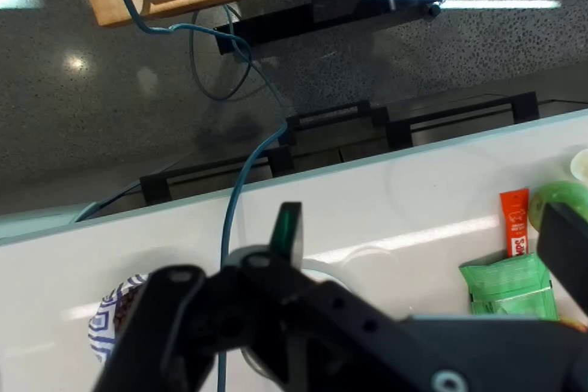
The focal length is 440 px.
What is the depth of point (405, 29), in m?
1.294
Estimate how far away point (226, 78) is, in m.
1.302
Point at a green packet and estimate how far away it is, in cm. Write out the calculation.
Location: (510, 284)
Edges: (471, 300), (551, 285)
Size in the image = sqrt((551 - 471)**2 + (300 - 285)**2) = 81 px
Actual size ~ 9.4 cm
Depth = focal length * actual size / size in the image = 440 * 9.4 / 81 = 51.1 cm
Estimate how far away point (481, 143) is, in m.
0.518
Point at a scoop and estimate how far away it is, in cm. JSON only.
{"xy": [587, 168], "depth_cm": 52.0}
